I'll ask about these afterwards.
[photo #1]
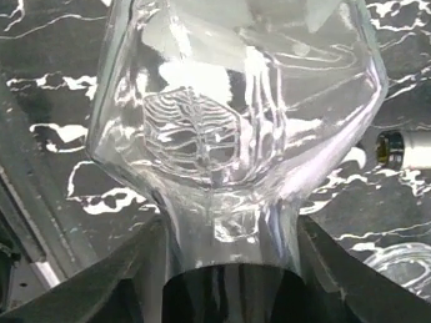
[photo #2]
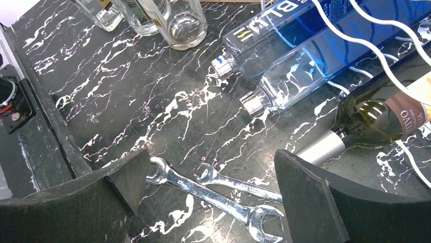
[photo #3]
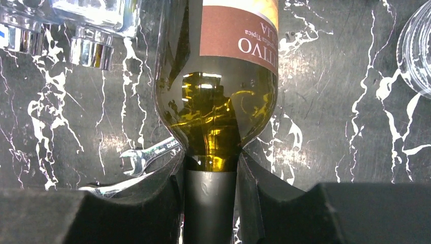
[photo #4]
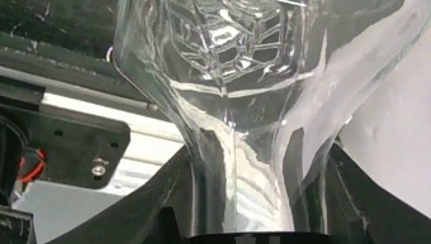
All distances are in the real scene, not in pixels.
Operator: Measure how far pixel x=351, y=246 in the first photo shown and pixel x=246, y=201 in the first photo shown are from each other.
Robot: 17.0 inches
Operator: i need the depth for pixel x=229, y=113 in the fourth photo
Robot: 4.5 inches
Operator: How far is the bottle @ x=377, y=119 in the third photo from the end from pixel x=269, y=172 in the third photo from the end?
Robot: 5.7 inches
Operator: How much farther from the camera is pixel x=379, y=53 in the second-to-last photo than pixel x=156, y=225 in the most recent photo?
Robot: 4.3 inches
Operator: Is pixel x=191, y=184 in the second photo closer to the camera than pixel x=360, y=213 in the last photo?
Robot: No
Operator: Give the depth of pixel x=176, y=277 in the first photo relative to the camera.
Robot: 4.3 inches
